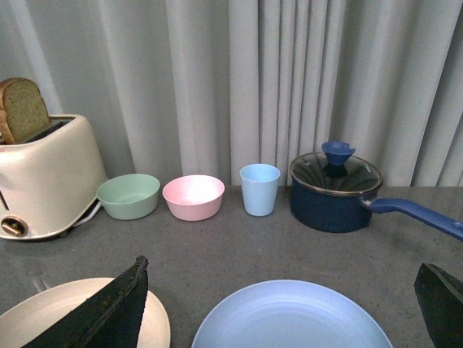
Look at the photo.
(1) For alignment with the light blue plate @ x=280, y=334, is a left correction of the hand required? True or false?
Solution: False.
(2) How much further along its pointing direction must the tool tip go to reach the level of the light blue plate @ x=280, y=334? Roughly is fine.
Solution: Approx. 18 cm.
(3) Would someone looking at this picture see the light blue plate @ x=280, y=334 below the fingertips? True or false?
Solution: True.
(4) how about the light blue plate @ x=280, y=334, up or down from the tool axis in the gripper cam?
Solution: Down.
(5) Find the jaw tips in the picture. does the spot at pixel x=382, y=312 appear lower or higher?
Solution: Lower.
